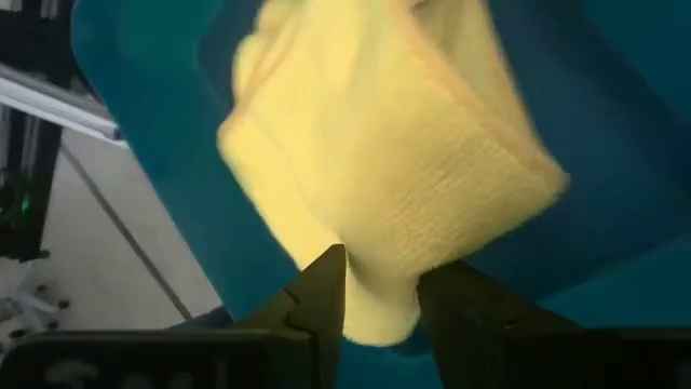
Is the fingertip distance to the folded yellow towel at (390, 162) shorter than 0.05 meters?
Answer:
yep
